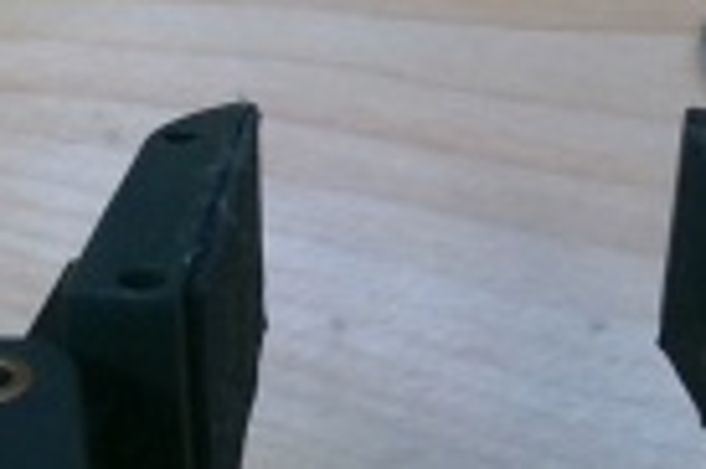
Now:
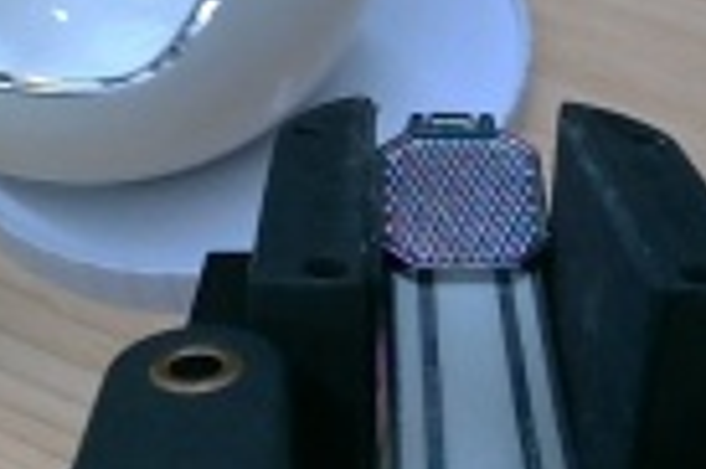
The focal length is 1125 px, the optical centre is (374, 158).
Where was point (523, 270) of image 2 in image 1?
moved
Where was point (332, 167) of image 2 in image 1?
on the gripper
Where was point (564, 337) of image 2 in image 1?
on the gripper
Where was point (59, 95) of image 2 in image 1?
out of view
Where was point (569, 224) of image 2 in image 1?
on the gripper
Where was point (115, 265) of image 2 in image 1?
out of view
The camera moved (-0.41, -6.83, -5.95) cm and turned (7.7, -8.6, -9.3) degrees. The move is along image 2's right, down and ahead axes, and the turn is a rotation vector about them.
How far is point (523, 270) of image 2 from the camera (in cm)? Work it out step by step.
Match in image 1: it moved, so can't triangulate
Depth by eye ≈ 10.0 cm
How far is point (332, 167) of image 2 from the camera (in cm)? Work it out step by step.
Match in image 1: it moves with the camera, so can't triangulate
Depth by eye ≈ 9.4 cm
